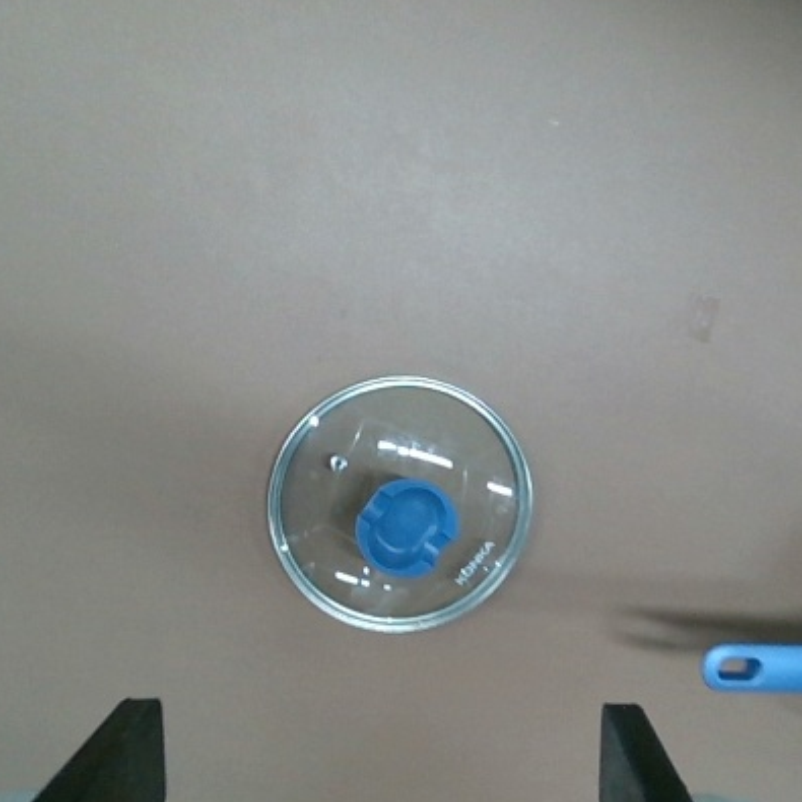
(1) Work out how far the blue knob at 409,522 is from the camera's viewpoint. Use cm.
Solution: 47.1 cm
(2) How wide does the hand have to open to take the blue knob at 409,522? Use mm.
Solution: 53 mm
